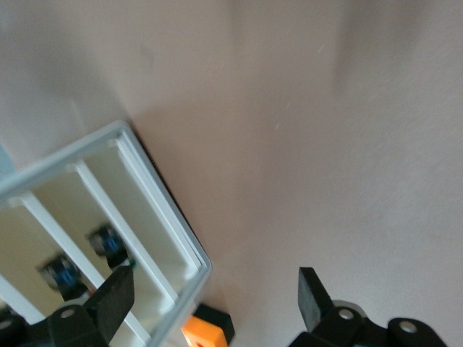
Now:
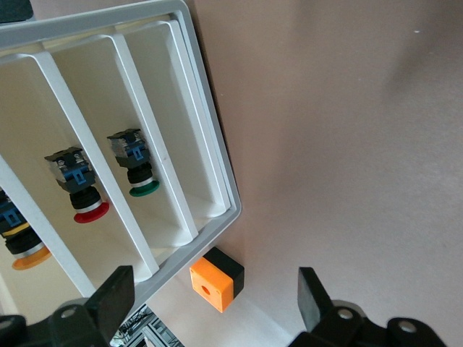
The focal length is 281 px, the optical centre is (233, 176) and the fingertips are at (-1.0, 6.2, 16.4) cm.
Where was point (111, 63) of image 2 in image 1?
[78, 182]
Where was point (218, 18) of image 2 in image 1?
[153, 130]
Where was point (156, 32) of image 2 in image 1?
[108, 149]
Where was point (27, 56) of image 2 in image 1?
[15, 198]
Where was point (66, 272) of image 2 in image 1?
out of view
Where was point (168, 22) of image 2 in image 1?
[116, 141]
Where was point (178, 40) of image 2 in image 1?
[126, 150]
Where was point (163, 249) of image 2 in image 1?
[150, 318]
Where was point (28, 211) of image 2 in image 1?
[31, 317]
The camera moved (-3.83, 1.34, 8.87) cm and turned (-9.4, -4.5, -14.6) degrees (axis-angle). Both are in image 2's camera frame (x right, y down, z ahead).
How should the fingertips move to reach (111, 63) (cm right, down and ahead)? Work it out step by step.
Match in image 1: (78, 182)
Lens distortion: small
Corrected for the turn = (78, 182) rotated by (9.4, 4.5, 14.6) degrees = (112, 101)
Shift in y = 101 - 63 = 38 px
Pixels from centre = 101 - 176 = -75 px
Depth = (focal length * move down - pixels from centre * move ahead) / shift = (281 * 1.34 - (-75) * 8.87) / 38 = (376.54 - (-665.25)) / 38 = 1041.79 / 38 = 27.4 cm
Right of the camera ~ -12.0 cm
Down from the camera ~ -11.2 cm
Offset = (right, down, depth) - fingertips = (-12.0, -11.2, 27.4) - (-1.0, 6.2, 16.4) = (-11.0, -17.4, 11.0) cm
If I closed now, would that point be between the fingertips? no
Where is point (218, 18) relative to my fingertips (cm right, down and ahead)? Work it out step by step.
Match in image 1: (153, 130)
Lens distortion: small
Corrected for the turn = (153, 130) rotated by (9.4, 4.5, 14.6) degrees = (193, 66)
Shift in y = 66 - 18 = 48 px
Pixels from centre = 66 - 176 = -110 px
Depth = (focal length * move down - pixels from centre * move ahead) / shift = (281 * 1.34 - (-110) * 8.87) / 48 = (376.54 - (-975.7)) / 48 = 1352.24 / 48 = 28.2 cm
Right of the camera ~ -1.5 cm
Down from the camera ~ -16.1 cm
Offset = (right, down, depth) - fingertips = (-1.5, -16.1, 28.2) - (-1.0, 6.2, 16.4) = (-0.5, -22.3, 11.8) cm
If I closed now, would that point be between the fingertips? no
